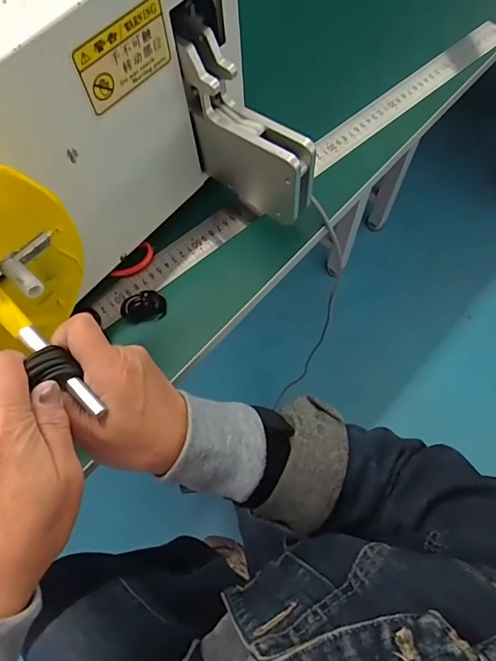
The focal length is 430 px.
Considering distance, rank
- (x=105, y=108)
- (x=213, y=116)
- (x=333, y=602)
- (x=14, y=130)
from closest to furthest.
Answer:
(x=333, y=602) → (x=14, y=130) → (x=105, y=108) → (x=213, y=116)

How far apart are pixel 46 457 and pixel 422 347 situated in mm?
1313

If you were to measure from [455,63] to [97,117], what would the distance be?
47.5 centimetres

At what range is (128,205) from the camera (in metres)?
0.41

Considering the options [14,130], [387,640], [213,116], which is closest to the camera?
[387,640]

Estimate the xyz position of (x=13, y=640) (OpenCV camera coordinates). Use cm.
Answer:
(-10.2, 13.4, 18.7)

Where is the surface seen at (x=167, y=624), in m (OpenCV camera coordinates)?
(-0.095, 0.346, 0.507)

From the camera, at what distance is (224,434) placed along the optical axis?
0.917ft

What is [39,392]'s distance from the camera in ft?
0.73

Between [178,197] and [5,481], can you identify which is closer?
[5,481]

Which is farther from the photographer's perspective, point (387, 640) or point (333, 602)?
point (333, 602)

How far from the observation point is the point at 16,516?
0.19 metres

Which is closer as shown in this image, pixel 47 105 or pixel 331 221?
pixel 47 105

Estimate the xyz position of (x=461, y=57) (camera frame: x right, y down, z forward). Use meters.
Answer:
(0.272, -0.348, 0.549)

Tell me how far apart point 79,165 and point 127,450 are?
0.731ft

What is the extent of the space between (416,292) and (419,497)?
50.73 inches

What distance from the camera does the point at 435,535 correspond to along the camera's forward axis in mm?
250

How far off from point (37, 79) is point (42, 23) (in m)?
0.03

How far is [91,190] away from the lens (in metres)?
0.36

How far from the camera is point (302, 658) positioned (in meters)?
0.19

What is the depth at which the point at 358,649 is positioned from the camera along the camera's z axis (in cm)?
18.0

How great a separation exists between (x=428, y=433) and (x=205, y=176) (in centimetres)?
131.7

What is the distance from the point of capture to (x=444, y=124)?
1181 millimetres
